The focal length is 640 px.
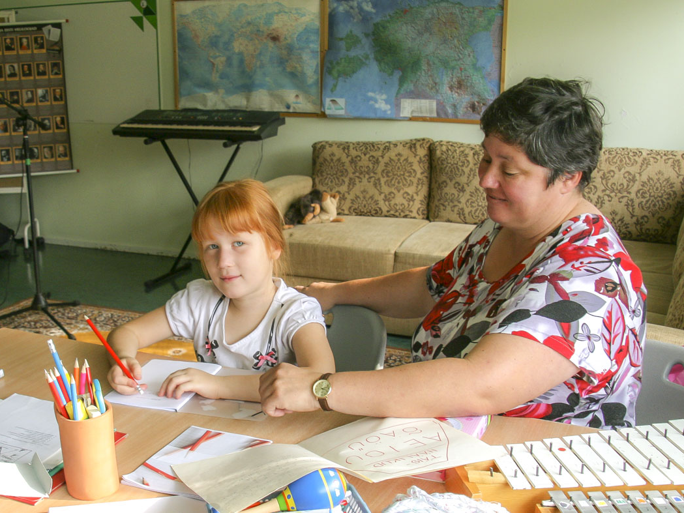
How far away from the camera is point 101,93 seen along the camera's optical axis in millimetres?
4812

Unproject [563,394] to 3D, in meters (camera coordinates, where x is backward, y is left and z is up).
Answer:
(-1.16, -0.40, -0.25)

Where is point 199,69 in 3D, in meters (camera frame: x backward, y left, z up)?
(-4.46, 1.01, 1.33)

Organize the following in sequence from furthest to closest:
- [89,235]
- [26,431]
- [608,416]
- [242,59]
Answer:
[89,235]
[242,59]
[608,416]
[26,431]

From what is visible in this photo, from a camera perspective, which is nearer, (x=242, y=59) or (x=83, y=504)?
(x=83, y=504)

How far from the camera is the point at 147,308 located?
366cm

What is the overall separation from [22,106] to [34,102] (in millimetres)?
214

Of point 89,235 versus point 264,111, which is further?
point 89,235

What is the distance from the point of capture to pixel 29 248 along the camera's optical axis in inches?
196

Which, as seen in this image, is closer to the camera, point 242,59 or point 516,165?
point 516,165

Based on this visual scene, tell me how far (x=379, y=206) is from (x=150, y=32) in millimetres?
2188

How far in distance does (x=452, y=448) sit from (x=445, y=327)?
543 millimetres

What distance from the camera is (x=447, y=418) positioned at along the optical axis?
104 cm

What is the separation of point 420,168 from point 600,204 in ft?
3.33

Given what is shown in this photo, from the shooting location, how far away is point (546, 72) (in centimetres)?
372

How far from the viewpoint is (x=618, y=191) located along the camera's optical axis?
3.41m

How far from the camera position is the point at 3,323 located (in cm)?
339

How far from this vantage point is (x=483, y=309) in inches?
51.8

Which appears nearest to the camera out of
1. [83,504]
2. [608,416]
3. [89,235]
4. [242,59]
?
[83,504]

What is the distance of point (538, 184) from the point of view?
4.16 feet

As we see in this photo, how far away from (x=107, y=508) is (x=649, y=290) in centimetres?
255

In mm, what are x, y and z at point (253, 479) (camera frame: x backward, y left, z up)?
(-813, 113, -287)

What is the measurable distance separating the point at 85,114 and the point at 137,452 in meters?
4.52
